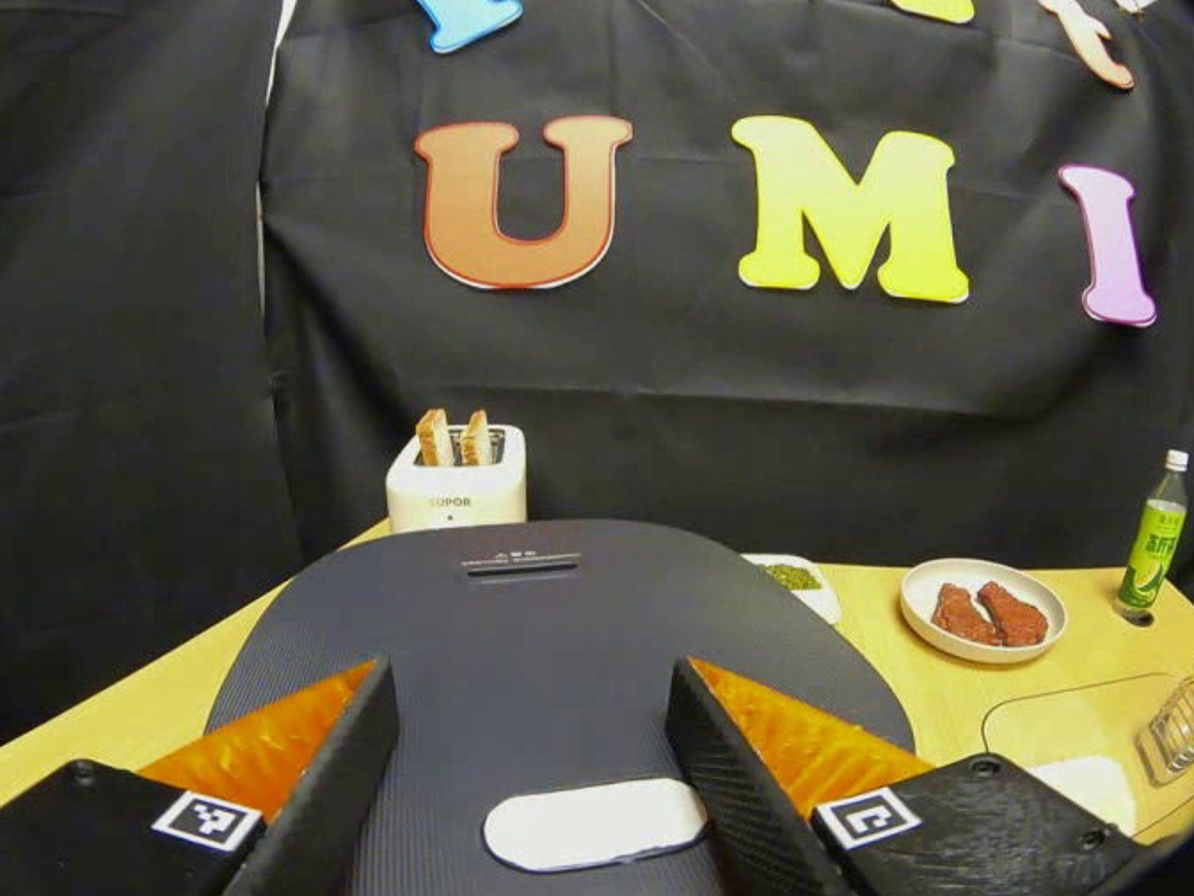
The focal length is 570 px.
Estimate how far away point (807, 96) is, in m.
0.563
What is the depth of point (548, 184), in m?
0.669
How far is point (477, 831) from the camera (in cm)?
10.2
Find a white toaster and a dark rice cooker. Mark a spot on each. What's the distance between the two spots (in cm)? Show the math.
White toaster: at (457, 479), depth: about 46.1 cm
Dark rice cooker: at (553, 633), depth: about 18.7 cm
Difference in the image plane: about 8.7 cm
Depth difference = 46.1 - 18.7 = 27.4 cm
Distance = sqrt(difference in the image plane^2 + depth difference^2) = sqrt(8.7^2 + 27.4^2) = 28.7 cm
